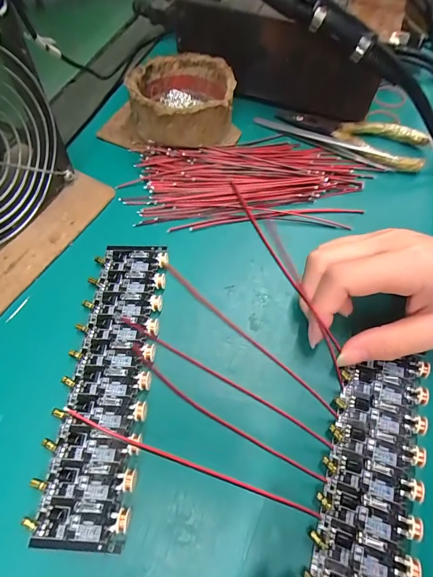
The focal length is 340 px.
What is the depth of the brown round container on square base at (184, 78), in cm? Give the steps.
Endpoints: (97, 133), (240, 133)
True size ≈ 11.8 cm
Size in pixels = 240 - 97 = 143 px
Distance = focal length × true size / size in pixels = 340 × 11.8 / 143 = 28.1 cm
